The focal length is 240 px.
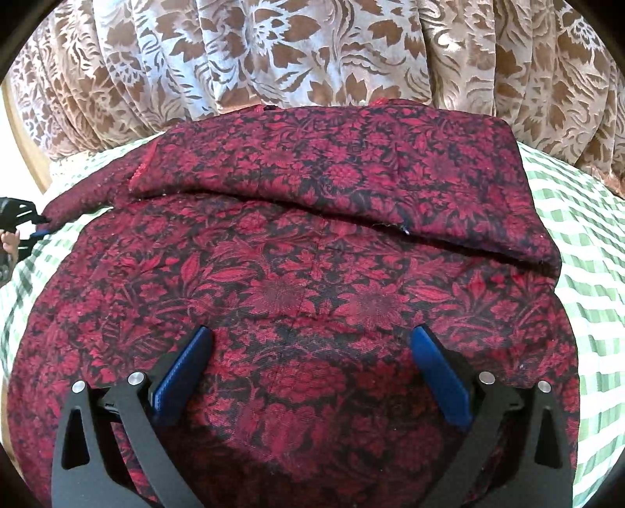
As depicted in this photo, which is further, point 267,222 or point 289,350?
point 267,222

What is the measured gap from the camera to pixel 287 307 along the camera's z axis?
0.343 ft

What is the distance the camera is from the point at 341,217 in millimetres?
140

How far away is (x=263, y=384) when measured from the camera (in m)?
0.08

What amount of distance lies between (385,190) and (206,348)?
0.12 metres

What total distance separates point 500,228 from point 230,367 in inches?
5.91

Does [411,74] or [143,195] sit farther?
[411,74]

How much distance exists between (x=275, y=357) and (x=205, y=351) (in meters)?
0.03

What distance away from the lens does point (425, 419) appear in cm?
6.9

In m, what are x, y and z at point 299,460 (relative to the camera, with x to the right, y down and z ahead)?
(-0.005, 0.070, 0.063)

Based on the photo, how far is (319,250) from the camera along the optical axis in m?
0.13

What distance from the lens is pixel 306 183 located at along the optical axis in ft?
0.46

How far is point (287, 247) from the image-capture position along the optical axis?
0.13 m

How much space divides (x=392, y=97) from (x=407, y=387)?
39.9 centimetres

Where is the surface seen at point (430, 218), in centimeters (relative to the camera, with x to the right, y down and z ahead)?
(6.3, -2.3, 11.7)

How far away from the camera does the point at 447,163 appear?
0.13 metres

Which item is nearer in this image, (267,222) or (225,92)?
(267,222)

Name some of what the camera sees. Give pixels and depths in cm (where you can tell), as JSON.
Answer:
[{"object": "red floral garment", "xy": [312, 281], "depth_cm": 11.4}, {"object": "brown patterned curtain", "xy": [312, 51]}]
